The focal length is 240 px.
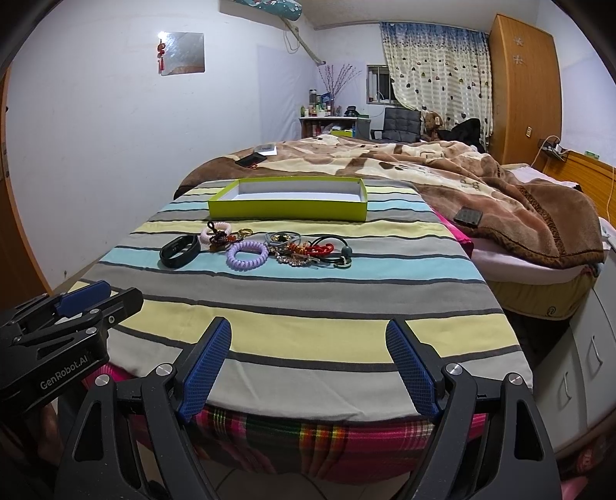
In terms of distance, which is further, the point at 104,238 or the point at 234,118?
the point at 234,118

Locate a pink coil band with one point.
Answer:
(215, 231)

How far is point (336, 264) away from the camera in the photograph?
10.83 inches

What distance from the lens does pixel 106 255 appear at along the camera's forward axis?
310 mm

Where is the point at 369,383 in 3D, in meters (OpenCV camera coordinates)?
(0.044, 0.095, 0.147)

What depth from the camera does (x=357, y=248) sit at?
0.999ft

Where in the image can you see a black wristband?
(181, 251)

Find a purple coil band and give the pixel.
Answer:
(247, 256)

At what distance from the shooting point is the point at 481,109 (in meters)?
1.684

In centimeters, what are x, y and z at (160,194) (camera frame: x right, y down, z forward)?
(-106.0, -41.3, 144.9)

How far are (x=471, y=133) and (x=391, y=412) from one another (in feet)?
8.960

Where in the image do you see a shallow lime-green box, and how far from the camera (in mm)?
(287, 208), 380 mm

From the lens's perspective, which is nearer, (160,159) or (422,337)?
(422,337)

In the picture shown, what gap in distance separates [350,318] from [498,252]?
1.756 feet

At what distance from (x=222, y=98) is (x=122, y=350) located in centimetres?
206.2

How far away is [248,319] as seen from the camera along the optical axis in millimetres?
203

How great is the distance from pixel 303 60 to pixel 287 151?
6.787 ft

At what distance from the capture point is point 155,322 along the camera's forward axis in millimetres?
194

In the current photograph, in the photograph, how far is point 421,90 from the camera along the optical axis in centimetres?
199.9

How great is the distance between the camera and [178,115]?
1348mm

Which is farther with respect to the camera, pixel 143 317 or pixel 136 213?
pixel 136 213

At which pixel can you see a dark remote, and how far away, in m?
(468, 216), 0.580 m
